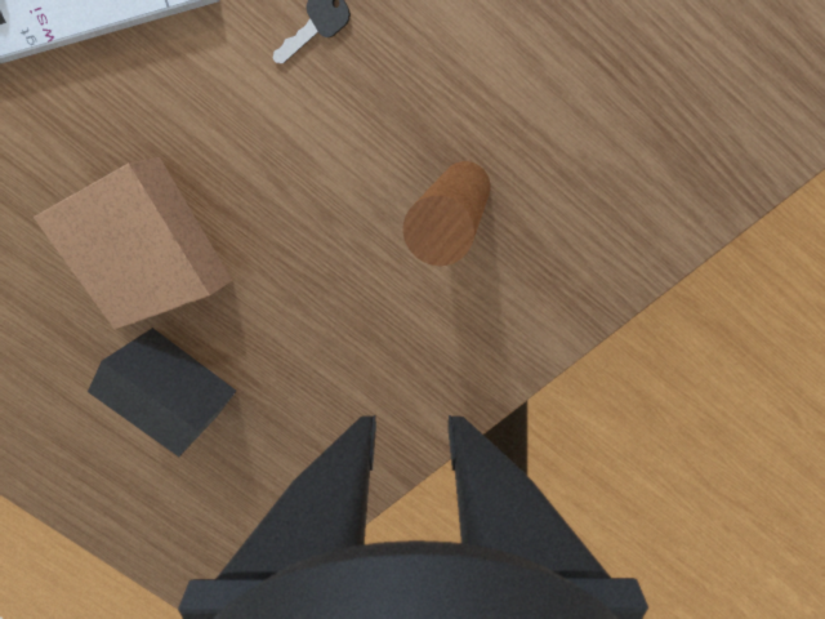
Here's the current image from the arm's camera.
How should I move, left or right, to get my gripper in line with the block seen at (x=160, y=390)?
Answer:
left
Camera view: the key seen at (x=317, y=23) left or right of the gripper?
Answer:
left
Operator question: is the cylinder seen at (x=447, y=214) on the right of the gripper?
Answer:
yes
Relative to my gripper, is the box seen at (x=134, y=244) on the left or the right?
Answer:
left
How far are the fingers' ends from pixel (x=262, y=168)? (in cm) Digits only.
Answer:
20
